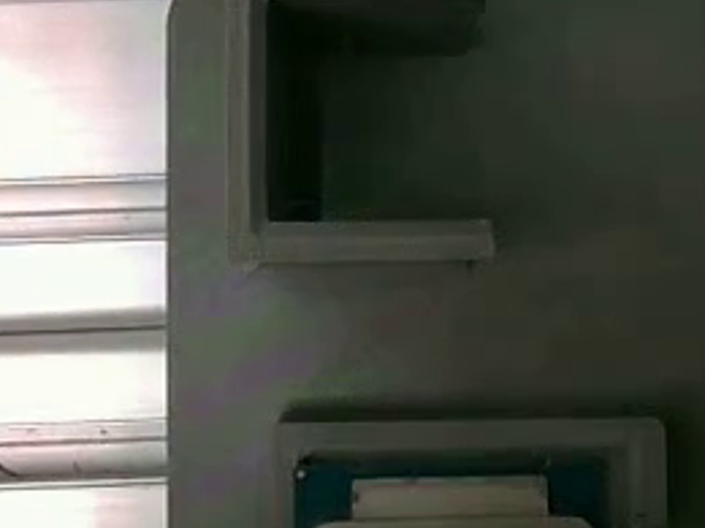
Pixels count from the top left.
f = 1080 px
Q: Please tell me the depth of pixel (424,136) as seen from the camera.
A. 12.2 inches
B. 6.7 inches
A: B.
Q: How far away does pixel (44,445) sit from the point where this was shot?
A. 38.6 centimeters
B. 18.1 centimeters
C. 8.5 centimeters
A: B.
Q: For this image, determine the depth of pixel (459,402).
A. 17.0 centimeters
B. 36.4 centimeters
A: A.
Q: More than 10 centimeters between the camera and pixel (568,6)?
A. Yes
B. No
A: A.
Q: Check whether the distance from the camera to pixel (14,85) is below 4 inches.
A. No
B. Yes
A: A.
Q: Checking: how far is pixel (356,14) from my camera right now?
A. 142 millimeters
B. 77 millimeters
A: A.
